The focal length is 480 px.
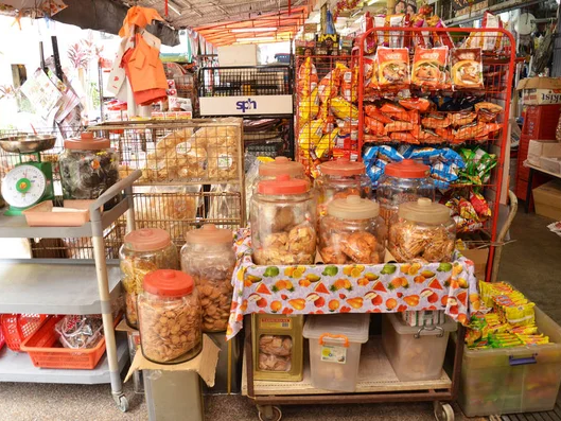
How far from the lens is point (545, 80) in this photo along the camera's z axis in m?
5.58

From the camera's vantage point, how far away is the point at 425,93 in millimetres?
3454

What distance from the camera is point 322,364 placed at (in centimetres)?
226

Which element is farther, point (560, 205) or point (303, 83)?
point (560, 205)

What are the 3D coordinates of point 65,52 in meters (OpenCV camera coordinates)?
(-2.61, -1.91, 5.78)

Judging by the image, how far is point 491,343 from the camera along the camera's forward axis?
7.86ft

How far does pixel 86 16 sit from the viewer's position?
4.38 meters

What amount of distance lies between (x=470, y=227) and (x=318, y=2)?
429 cm

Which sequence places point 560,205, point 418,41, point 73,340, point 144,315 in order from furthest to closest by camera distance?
point 560,205
point 418,41
point 73,340
point 144,315

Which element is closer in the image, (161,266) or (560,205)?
(161,266)

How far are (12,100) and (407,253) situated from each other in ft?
14.6

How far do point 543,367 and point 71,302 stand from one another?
2.33 meters

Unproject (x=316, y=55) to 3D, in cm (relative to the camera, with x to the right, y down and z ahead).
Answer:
(27, -116, 360)

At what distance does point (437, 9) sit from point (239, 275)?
8.15m

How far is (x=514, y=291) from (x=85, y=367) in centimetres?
244

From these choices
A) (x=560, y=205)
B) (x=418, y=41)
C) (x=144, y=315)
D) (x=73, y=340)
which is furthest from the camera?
(x=560, y=205)

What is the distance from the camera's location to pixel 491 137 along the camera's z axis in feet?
11.2

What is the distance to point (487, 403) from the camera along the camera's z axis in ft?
7.88

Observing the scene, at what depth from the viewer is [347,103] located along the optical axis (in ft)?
11.2

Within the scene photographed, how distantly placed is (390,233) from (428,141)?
50.5 inches

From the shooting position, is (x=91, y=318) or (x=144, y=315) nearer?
(x=144, y=315)

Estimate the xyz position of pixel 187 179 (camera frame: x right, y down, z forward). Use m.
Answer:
(-0.57, -0.19, 2.93)

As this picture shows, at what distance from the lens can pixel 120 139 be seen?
3.04 m
